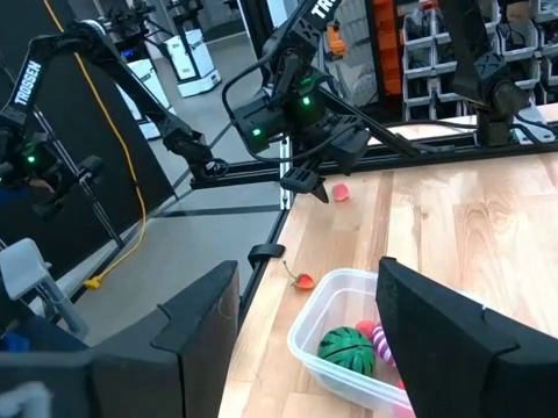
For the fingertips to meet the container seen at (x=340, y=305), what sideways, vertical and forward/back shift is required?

Move the gripper 2.7 inches right, 7.6 inches down and 10.4 inches forward.

